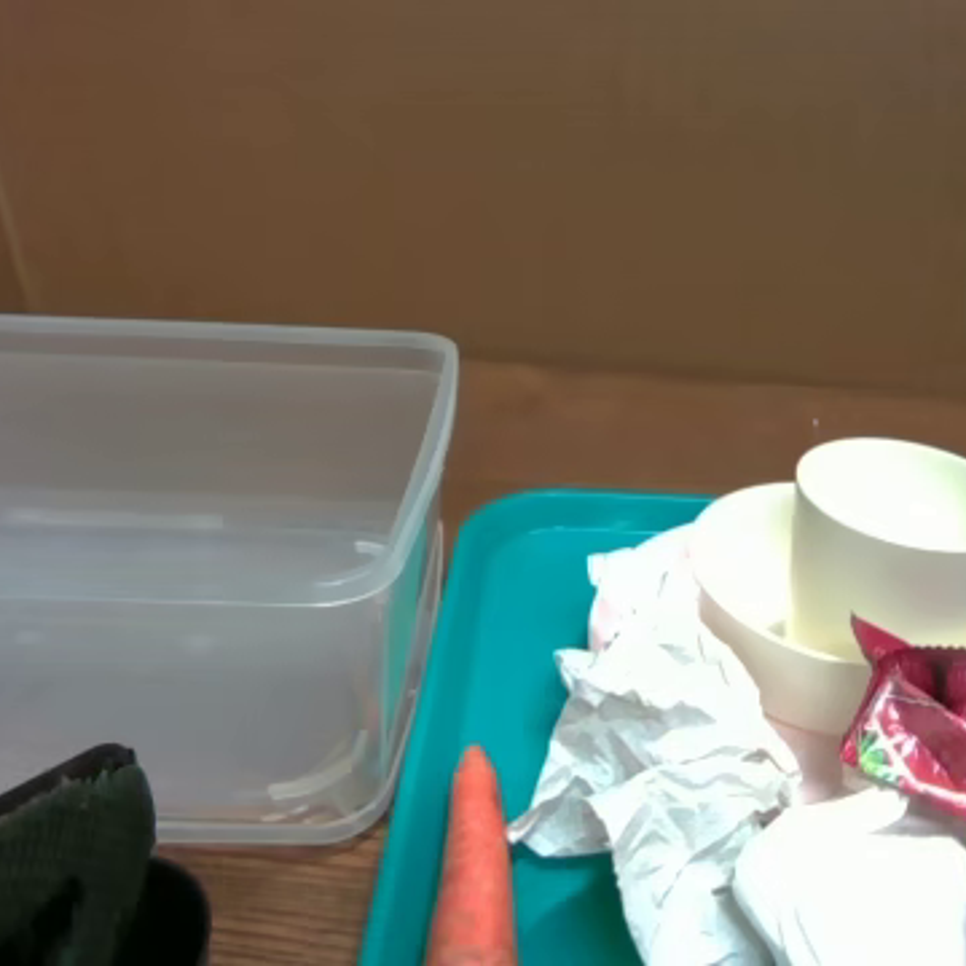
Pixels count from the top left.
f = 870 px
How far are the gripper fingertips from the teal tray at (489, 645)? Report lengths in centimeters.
My estimate: 26.7 cm.
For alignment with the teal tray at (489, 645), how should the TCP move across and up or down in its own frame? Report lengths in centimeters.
It's 3.3 cm left and 14.4 cm down in the gripper's frame.
